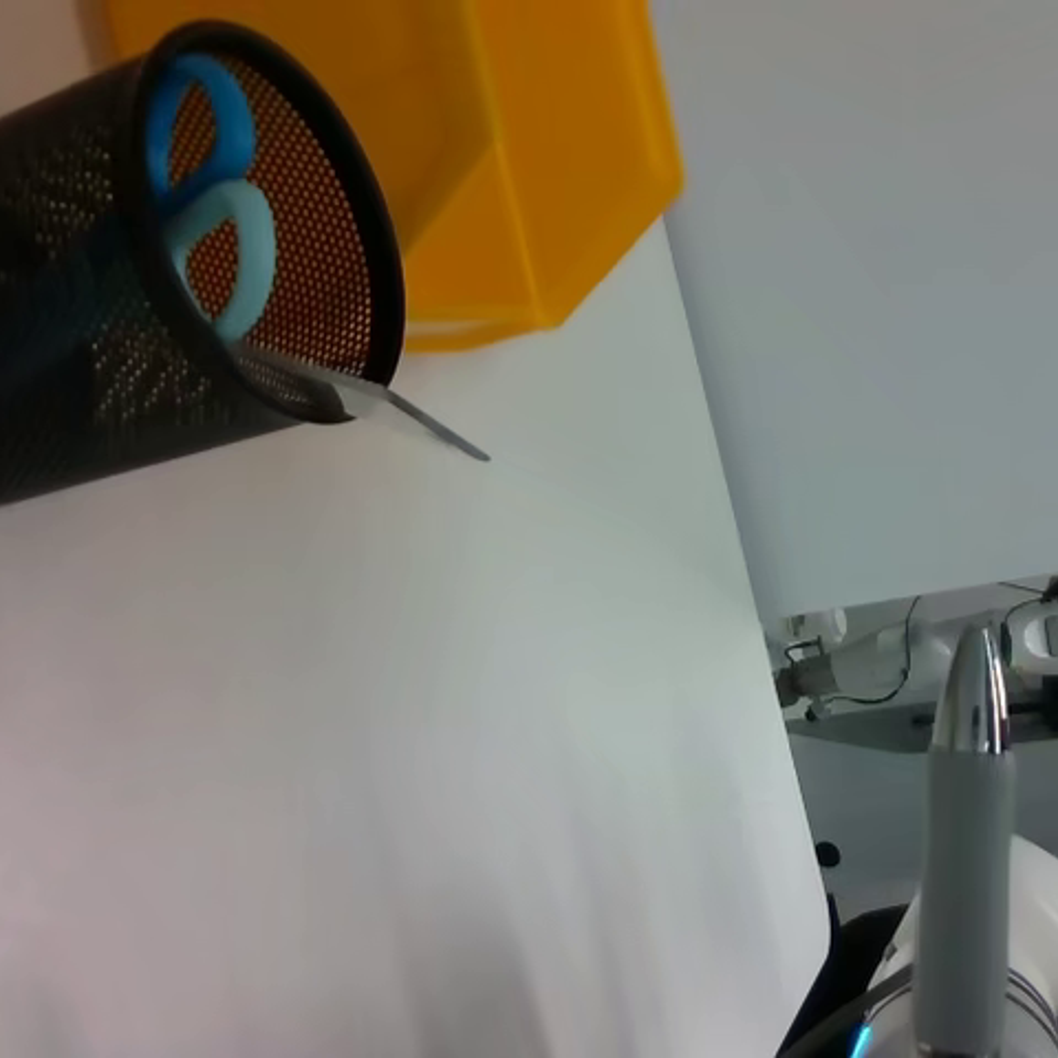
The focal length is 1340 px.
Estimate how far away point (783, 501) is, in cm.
80.2
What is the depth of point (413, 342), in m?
0.443
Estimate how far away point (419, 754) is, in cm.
46.0
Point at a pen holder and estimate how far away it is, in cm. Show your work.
Position in the image: (62, 331)
Opposite edges: (92, 77), (183, 454)
Span in the image = √((183 − 92)² + (454 − 77)²) = 388 px
True span ≈ 7.7 cm
Distance from the camera = focal length × true span ÷ span in the image = 1340 × 7.7 ÷ 388 = 26.6 cm
